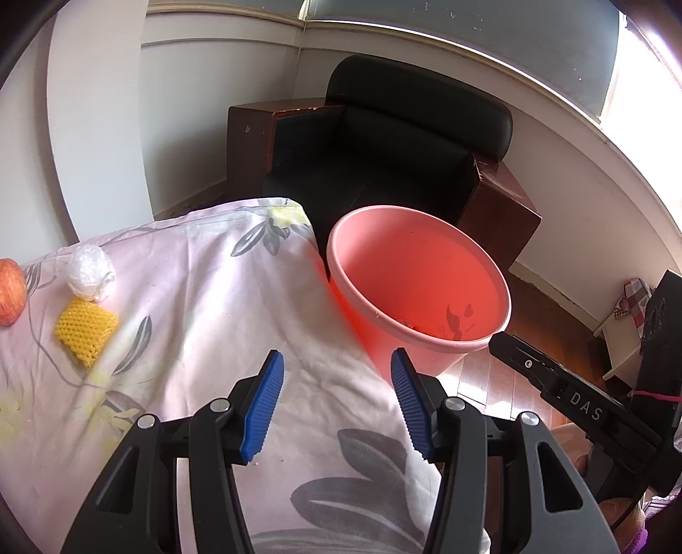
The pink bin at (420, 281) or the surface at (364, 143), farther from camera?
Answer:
surface at (364, 143)
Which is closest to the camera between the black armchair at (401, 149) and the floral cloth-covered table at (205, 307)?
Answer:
floral cloth-covered table
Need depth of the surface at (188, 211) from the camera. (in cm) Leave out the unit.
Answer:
104.1
